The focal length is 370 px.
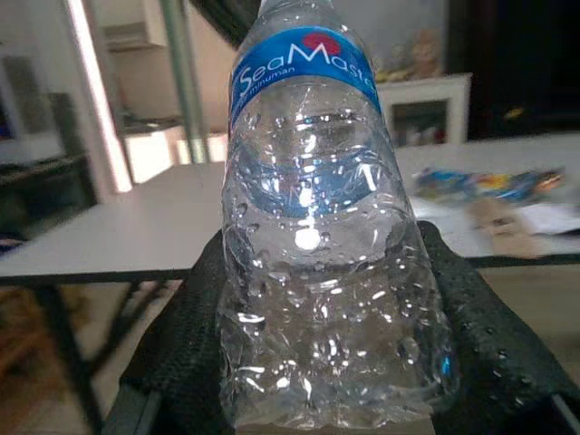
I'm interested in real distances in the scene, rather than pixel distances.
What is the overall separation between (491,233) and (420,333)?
404 millimetres

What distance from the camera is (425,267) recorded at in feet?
0.228

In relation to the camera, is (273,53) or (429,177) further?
(429,177)

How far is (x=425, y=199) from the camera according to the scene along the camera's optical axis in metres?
0.559

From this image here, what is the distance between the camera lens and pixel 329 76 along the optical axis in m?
0.095

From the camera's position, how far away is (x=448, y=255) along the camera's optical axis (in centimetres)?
7.4

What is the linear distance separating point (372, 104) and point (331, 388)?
71 millimetres

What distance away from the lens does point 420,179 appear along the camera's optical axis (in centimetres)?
62.1

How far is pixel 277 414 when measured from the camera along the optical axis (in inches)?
2.47

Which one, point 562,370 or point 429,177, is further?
point 429,177

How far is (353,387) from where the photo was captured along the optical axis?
6.3 centimetres

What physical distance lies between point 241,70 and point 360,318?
0.079 m

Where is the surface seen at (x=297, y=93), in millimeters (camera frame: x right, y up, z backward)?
(1, 31, -93)

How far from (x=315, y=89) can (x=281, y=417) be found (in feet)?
0.241

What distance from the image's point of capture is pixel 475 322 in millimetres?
60

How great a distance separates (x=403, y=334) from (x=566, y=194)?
0.578 metres

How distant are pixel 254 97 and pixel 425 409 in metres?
0.081

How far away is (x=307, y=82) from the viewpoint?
9.4cm

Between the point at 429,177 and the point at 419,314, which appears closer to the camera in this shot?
the point at 419,314

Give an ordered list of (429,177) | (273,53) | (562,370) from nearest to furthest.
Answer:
(562,370)
(273,53)
(429,177)

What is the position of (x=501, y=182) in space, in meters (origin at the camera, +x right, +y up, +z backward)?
(0.304, 0.051, -0.532)

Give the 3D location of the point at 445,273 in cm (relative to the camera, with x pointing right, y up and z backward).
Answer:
(2.9, -1.1, -6.9)

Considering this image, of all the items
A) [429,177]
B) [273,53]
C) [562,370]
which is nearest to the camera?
[562,370]
